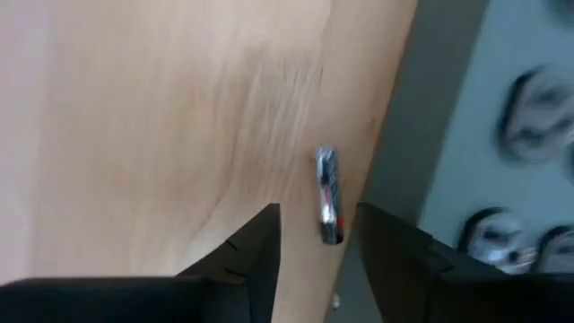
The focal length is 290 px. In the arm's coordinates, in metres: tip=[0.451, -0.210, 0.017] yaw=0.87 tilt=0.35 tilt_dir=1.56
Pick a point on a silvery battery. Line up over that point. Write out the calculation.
Silvery battery: pixel (329, 196)
Spot straight below the gripper: (301, 200)
Gap right in the picture ≈ 0.012 m
Gap up in the picture ≈ 0.002 m
Picture right, in the arm's axes = (cos(yaw), sin(yaw)) = (cos(0.87), sin(0.87)) = (0.645, 0.764)
Picture up, in the arm's axes = (-sin(yaw), cos(yaw)) = (-0.764, 0.645)
Move = gap right × picture right + gap up × picture up = 0.012 × (0.645, 0.764) + 0.002 × (-0.764, 0.645) = (0.006, 0.010) m
Target = tip + move = (0.451, -0.210) + (0.006, 0.010) = (0.457, -0.200) m
Length of the move = √(0.006² + 0.010²) = 0.012 m
Lined up before moving (within 0.02 m)? 0.012 < 0.02, so yes
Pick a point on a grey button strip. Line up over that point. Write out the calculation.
Grey button strip: pixel (448, 135)
Spot straight below the gripper: (301, 200)
Gap right in the picture ≈ 0.034 m
Gap up in the picture ≈ 0.030 m
Picture right, in the arm's axes = (cos(yaw), sin(yaw)) = (cos(0.87), sin(0.87)) = (0.645, 0.764)
Picture up, in the arm's axes = (-sin(yaw), cos(yaw)) = (-0.764, 0.645)
Move = gap right × picture right + gap up × picture up = 0.034 × (0.645, 0.764) + 0.030 × (-0.764, 0.645) = (-0.001, 0.045) m
Target = tip + move = (0.451, -0.210) + (-0.001, 0.045) = (0.450, -0.165) m
Length of the move = √((-0.001)² + 0.045²) = 0.045 m
Lined up before moving (within 0.02 m)? 0.045 ≥ 0.02, so no
